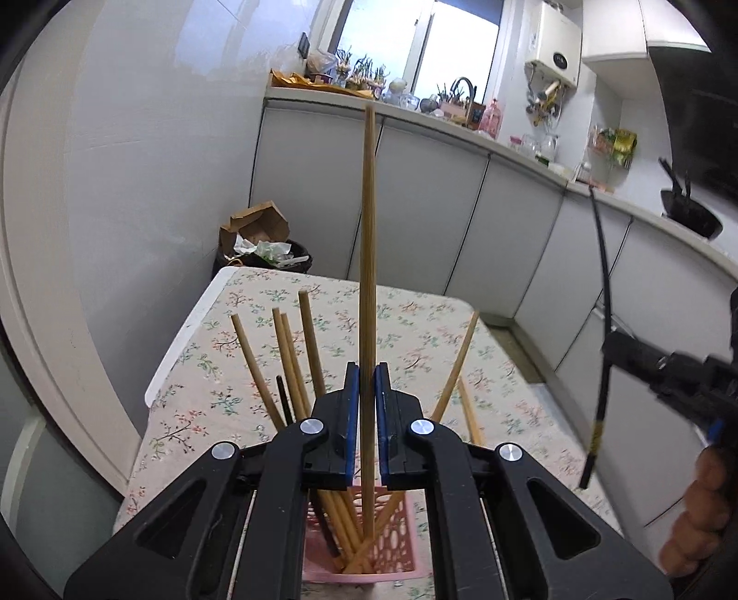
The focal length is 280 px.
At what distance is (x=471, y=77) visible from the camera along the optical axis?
123.8 cm

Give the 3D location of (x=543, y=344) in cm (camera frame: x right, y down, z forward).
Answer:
(72.9, 17.5, 102.2)

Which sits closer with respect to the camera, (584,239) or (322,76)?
(584,239)

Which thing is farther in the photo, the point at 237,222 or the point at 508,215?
the point at 508,215

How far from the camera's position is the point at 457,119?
117.6 cm

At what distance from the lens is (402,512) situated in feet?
0.52

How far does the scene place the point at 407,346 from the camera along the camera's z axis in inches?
19.19

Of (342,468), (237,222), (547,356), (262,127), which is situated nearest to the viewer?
(342,468)

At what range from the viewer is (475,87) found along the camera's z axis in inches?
47.55

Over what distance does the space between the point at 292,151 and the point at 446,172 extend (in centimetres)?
53.2

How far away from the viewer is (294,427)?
7.9 centimetres

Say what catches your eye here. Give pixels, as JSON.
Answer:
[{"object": "wooden chopstick", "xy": [368, 259]}, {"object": "pink perforated holder", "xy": [392, 549]}]

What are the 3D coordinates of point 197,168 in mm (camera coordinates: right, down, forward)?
(-369, -288, 481)

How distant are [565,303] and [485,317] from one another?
39.8cm

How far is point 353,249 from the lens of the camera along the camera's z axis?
102.4 centimetres

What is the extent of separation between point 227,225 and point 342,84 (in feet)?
3.45

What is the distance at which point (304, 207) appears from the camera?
3.052ft

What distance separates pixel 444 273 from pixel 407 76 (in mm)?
1167
